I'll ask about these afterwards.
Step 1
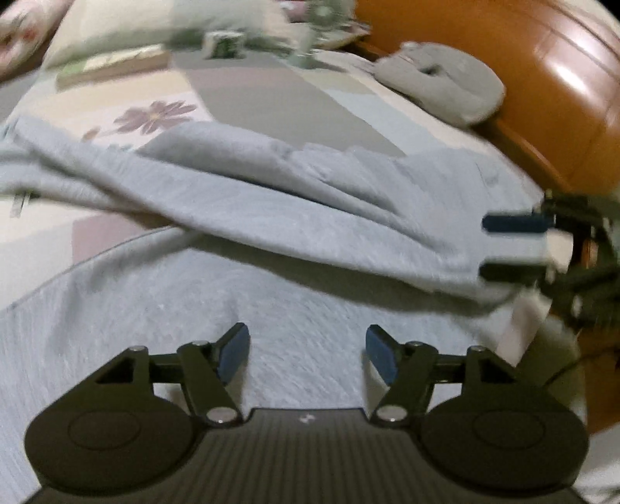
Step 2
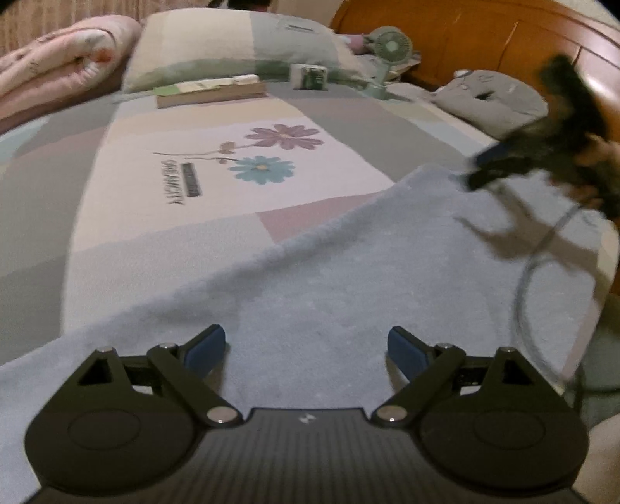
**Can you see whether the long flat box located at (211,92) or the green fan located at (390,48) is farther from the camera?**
The green fan.

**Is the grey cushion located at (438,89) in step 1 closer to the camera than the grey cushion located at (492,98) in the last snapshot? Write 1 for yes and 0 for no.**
1

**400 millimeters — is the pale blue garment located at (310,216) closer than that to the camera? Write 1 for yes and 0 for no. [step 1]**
1

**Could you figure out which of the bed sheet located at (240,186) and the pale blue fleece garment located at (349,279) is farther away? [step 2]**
The bed sheet.

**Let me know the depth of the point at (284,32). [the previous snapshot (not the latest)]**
587 millimeters.

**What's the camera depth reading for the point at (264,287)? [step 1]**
196 millimeters.

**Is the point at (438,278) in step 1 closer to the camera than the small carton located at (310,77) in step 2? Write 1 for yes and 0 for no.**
1

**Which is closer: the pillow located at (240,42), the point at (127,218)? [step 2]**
The point at (127,218).

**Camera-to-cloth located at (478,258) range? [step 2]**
240 millimeters.

